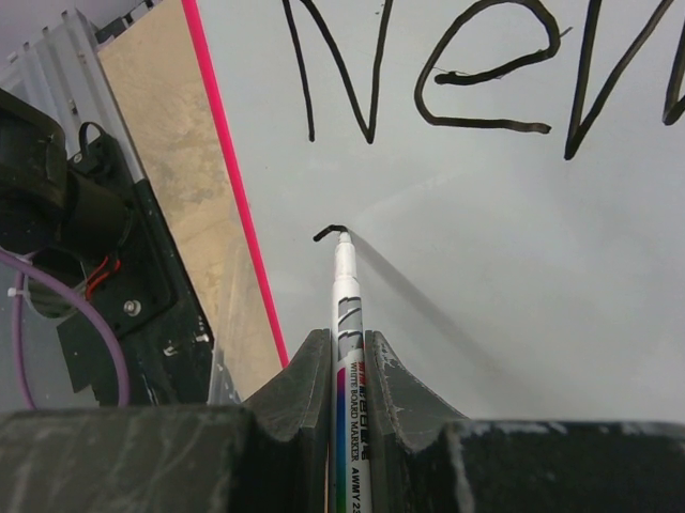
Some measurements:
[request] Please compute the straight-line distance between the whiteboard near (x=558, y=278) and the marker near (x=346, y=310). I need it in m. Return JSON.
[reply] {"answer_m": 0.076}
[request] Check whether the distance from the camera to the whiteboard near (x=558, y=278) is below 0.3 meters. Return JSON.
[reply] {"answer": true}
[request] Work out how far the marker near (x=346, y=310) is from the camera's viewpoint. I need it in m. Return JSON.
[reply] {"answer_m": 0.144}
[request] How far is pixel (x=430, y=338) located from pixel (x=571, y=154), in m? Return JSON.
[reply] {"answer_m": 0.101}
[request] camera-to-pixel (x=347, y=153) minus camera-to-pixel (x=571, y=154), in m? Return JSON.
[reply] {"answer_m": 0.034}
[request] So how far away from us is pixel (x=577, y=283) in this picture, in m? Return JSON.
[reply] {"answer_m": 0.157}
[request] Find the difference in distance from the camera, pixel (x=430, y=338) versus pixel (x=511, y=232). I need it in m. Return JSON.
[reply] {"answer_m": 0.048}
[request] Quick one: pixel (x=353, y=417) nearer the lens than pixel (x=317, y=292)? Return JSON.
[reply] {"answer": true}
